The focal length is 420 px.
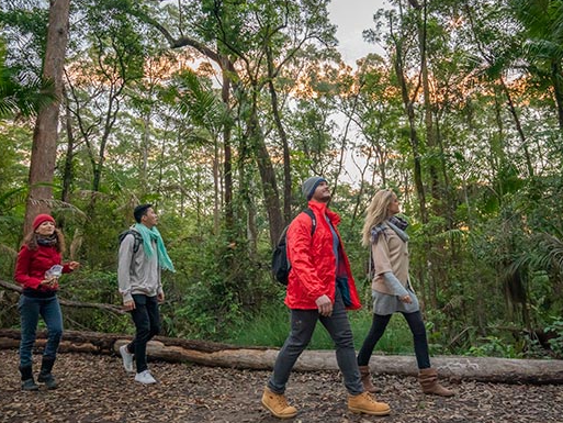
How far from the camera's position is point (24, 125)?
1693 centimetres

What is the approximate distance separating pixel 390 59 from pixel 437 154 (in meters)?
3.36

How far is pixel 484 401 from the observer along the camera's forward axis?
143 inches

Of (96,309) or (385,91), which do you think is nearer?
(96,309)

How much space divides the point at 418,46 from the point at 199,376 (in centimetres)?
844

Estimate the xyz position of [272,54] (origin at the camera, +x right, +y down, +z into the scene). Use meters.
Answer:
(-0.18, -3.77, 10.19)

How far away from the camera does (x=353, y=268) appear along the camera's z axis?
1280 cm

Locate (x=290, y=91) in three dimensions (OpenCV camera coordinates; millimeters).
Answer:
(383, -4581, 16164)

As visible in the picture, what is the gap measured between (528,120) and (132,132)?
19.1 metres

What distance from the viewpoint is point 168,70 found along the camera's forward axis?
13.6 metres

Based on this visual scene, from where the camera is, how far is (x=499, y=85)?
10.3 meters

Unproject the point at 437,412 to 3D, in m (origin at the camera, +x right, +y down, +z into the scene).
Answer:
(1.33, 1.71, 3.43)

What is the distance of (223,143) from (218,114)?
62 cm

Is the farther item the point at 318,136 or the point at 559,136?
the point at 318,136

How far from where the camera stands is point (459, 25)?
9.54 m

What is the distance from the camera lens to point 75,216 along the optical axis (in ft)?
32.5

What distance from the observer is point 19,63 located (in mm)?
10923

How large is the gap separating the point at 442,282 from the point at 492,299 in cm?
116

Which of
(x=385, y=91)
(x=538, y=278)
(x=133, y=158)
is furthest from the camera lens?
(x=133, y=158)

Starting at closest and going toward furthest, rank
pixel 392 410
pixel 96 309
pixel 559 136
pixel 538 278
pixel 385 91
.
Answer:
pixel 392 410 < pixel 559 136 < pixel 538 278 < pixel 96 309 < pixel 385 91

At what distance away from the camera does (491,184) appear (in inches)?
337

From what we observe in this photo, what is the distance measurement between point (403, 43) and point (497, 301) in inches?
238

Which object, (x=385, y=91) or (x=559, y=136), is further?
(x=385, y=91)
